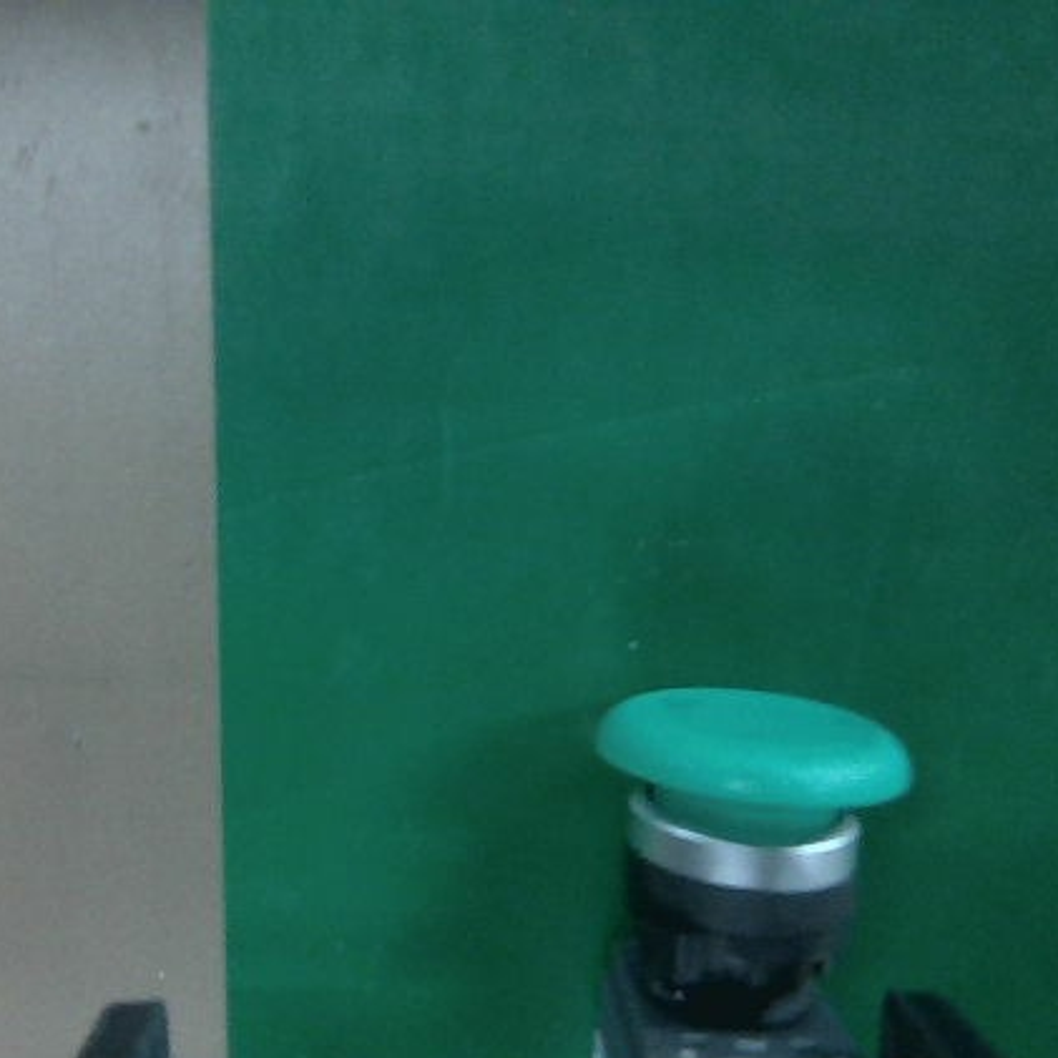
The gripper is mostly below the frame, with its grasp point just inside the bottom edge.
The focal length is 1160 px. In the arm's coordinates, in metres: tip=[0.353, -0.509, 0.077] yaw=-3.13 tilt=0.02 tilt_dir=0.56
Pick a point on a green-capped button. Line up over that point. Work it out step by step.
Green-capped button: pixel (760, 767)
Where the gripper would land: (517, 1002)
Offset right in the image ≈ 0.028 m
Offset up in the image ≈ 0.041 m
Image right, in the arm's axes = (cos(yaw), sin(yaw)) = (cos(-3.13), sin(-3.13)) = (-1.000, -0.012)
Image up, in the arm's axes = (-sin(yaw), cos(yaw)) = (0.012, -1.000)
Move = offset right × image right + offset up × image up = 0.028 × (-1.000, -0.012) + 0.041 × (0.012, -1.000) = (-0.028, -0.041) m
New position = tip + move = (0.353, -0.509) + (-0.028, -0.041) = (0.325, -0.550) m
Length of the move = √((-0.028)² + (-0.041)²) = 0.050 m
Already lined up (within 0.02 m)? 0.050 ≥ 0.02, so no
